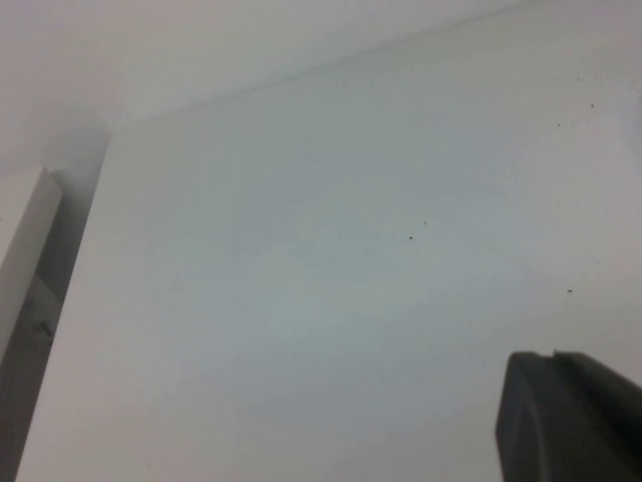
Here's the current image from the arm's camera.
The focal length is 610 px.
Input: From the camera, how far is the point at (x=454, y=132)? Tell me briefly.
Output: Maybe 46.2 cm.
Input: What's the camera depth reading for the point at (x=351, y=64)? Tell me briefly.
Output: Close to 60.2 cm.
Input: Tell me the distance from the camera to the white block seen at (x=20, y=242). Tell me briefly.
Output: The white block seen at (x=20, y=242) sits about 57.1 cm away.
Input: Find the distance between the point at (x=627, y=228) and the camera. Tell me briefly.
Output: 34.1 cm or so.
Input: depth of the point at (x=352, y=56)
Tell me briefly.
Output: I'd estimate 61.2 cm.
